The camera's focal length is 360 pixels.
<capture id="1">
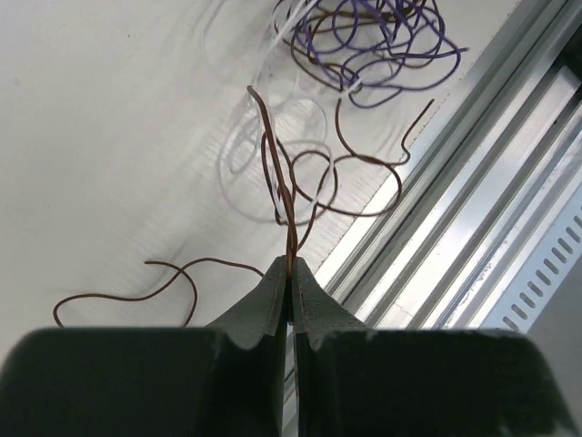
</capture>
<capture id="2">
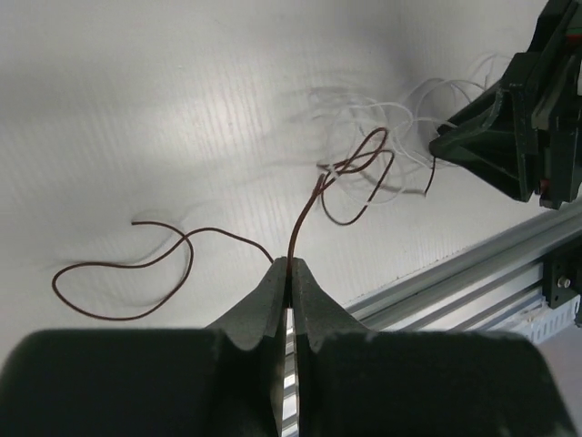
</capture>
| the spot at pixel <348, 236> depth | 27 centimeters |
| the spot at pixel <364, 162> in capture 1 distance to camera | 24 centimeters |
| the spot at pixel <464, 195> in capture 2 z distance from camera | 31 centimeters |
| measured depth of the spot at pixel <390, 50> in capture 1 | 24 centimeters |
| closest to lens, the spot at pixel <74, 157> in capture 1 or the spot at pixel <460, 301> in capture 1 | the spot at pixel <74, 157> in capture 1 |
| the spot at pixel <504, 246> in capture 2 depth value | 35 centimeters |
